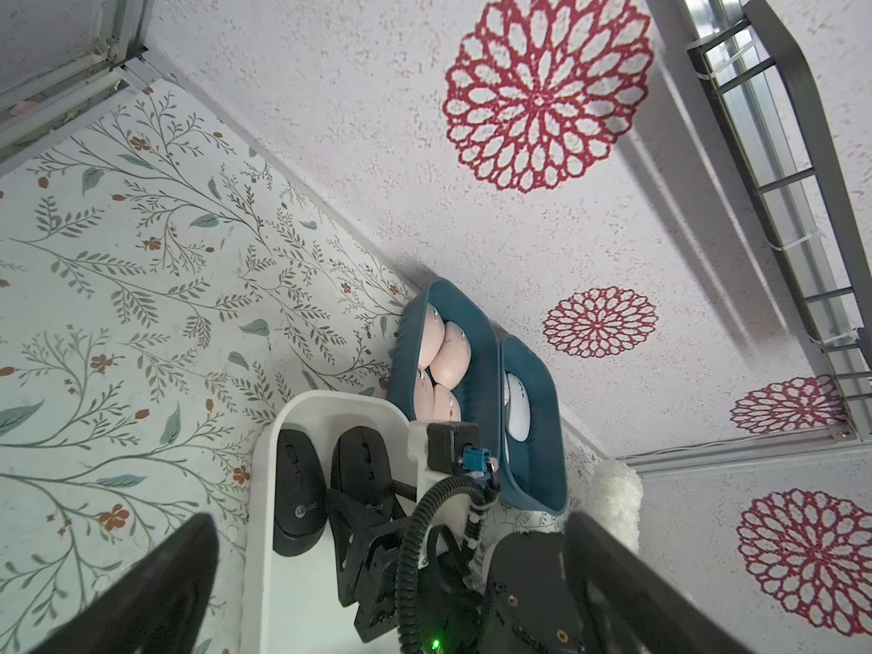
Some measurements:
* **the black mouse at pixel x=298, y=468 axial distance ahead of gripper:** 7 inches
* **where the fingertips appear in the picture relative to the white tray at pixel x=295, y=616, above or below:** Above
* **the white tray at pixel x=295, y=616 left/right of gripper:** Left
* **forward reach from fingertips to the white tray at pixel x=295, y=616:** 4 inches
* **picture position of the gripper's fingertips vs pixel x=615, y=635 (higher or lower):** Higher
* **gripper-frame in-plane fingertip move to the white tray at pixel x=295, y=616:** Left: 3 inches and down: 10 inches
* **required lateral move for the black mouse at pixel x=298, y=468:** Left
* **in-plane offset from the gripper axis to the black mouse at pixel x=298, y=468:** Left: 3 inches and down: 6 inches
